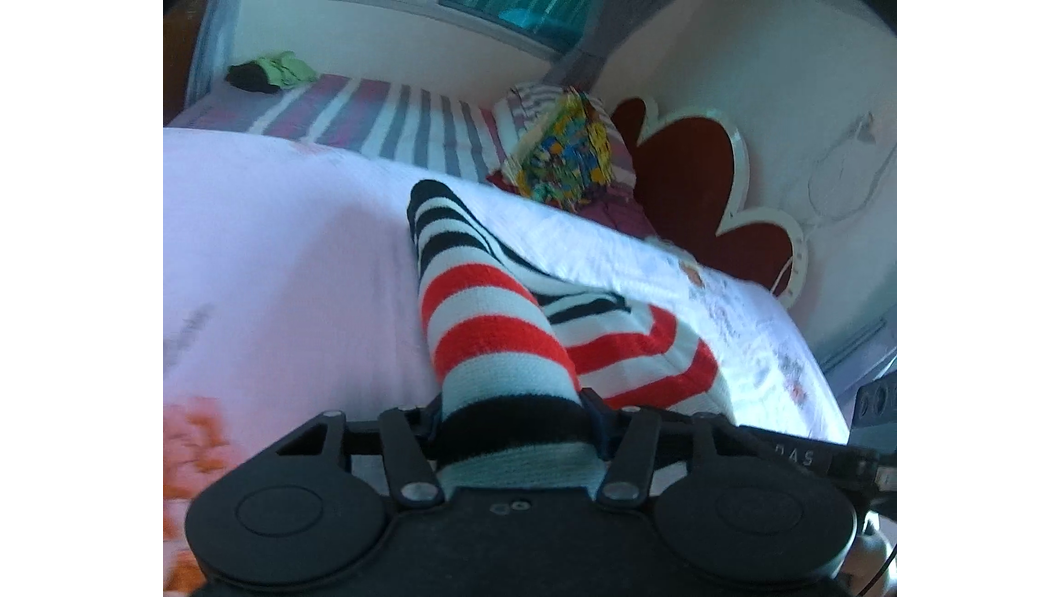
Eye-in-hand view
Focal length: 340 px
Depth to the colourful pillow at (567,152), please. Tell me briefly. About 1144 mm from the camera.
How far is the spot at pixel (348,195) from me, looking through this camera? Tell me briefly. Looks like 275 mm.
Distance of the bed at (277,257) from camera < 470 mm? Yes
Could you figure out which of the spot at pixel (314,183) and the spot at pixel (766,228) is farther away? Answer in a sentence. That would be the spot at pixel (766,228).
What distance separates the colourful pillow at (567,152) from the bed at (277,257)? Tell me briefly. About 1147 mm apart.
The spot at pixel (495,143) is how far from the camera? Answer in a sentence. The camera is 1262 mm from the spot at pixel (495,143).
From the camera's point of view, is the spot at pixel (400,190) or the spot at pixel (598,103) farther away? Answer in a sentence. The spot at pixel (598,103) is the more distant one.
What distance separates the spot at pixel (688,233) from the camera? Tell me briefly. About 1240 mm from the camera.
